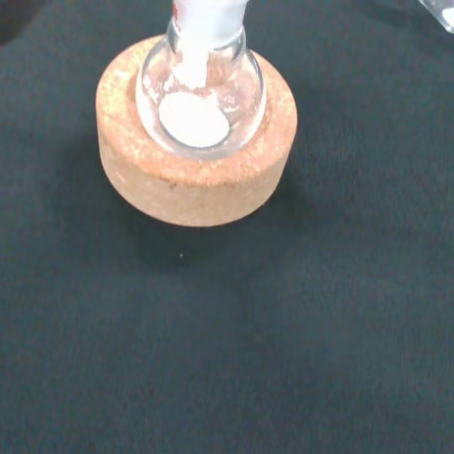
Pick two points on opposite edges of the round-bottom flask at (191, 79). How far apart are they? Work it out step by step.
Real size ~ 4.8 cm
Edges: (137, 79), (263, 79)
Apparent size = 263 - 137 = 126 px
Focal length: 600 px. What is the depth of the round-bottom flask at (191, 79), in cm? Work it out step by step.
Depth = focal length * real size / apparent size = 600 * 4.8 / 126 = 22.9 cm
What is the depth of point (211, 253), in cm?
23.4
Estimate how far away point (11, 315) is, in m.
0.21
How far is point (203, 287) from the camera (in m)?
0.23
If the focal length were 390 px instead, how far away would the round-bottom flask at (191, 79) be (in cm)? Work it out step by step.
Depth = focal length * real size / apparent size = 390 * 4.8 / 126 = 14.9 cm
